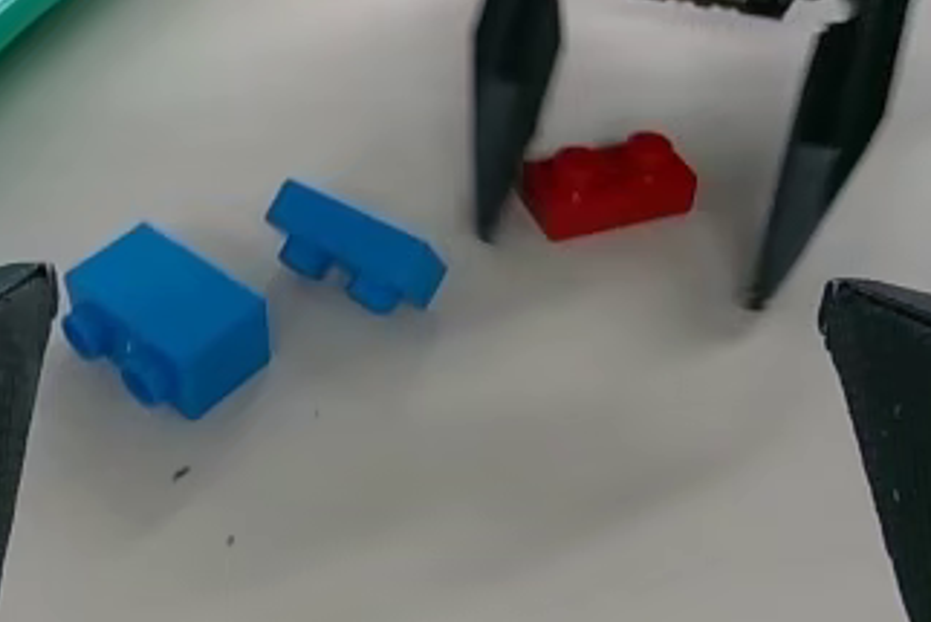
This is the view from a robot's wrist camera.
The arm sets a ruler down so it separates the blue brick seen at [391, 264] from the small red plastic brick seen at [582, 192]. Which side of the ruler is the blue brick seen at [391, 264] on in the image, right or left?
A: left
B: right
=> A
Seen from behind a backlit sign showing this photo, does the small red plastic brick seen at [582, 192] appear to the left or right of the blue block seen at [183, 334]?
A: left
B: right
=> A
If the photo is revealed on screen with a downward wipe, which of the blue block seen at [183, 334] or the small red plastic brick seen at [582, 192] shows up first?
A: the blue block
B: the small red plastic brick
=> B
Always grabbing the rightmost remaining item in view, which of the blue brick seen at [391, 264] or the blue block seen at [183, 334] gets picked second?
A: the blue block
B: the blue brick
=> A
